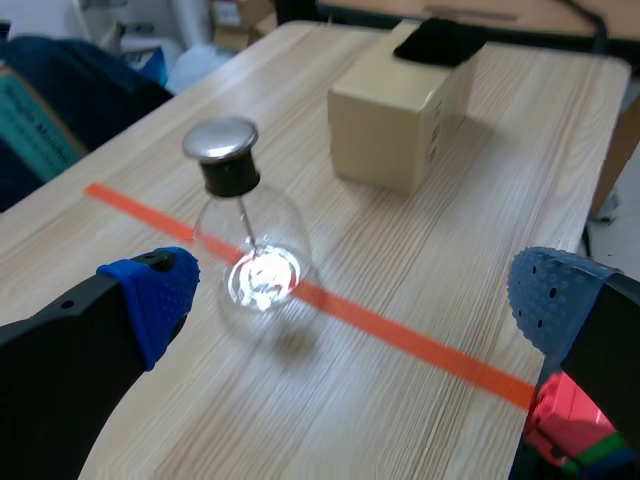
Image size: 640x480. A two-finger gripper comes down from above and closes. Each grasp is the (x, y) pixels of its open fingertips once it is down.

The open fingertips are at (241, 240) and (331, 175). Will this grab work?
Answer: No

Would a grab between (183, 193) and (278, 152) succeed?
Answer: Yes

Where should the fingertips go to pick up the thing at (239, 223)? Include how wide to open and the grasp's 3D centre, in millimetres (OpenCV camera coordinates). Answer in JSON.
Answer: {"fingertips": [[183, 182], [279, 171]], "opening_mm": 68, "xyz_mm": [-63, -49, 270]}

